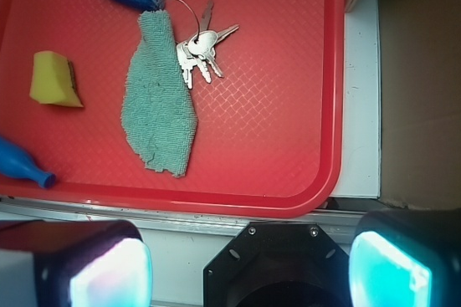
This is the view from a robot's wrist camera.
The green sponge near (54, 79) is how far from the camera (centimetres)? 27.2 centimetres
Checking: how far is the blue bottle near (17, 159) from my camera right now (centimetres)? 27.4 centimetres
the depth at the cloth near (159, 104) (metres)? 0.290 metres
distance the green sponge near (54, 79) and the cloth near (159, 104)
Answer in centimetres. 10.9 centimetres
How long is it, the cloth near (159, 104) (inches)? 5.7 inches
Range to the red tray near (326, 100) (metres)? 0.293 metres
